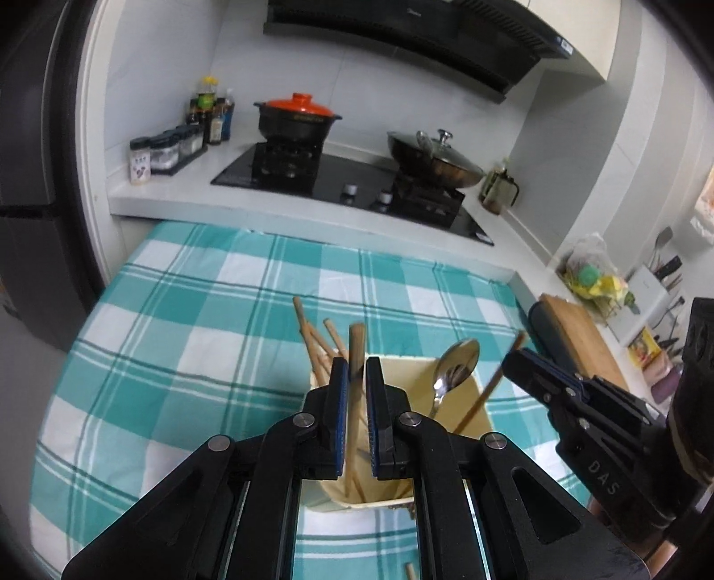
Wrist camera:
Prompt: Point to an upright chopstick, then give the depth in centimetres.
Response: (357, 342), 10.0 cm

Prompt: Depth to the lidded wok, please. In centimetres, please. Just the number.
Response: 59.5

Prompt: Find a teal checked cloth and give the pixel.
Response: (201, 357)

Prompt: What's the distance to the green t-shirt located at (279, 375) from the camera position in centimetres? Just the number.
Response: no green t-shirt in this image

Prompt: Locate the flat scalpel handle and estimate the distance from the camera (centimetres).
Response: flat scalpel handle not visible

